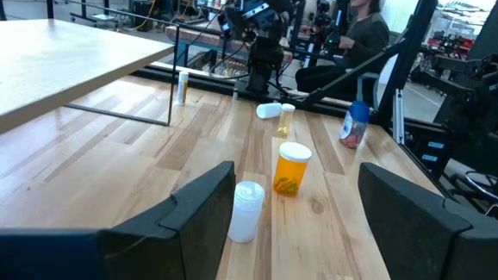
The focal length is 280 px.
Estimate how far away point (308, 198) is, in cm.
40.7
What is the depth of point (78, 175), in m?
0.35
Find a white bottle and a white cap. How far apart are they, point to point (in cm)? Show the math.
White bottle: at (247, 196), depth ~ 28.8 cm
White cap: at (295, 152), depth ~ 38.7 cm
Difference in the image plane ~ 6.8 cm
Depth difference = 38.7 - 28.8 = 9.9 cm
Straight-line distance = sqrt(difference in the image plane**2 + depth difference**2) = sqrt(6.8**2 + 9.9**2) = 12.0 cm
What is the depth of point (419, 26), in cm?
68.2
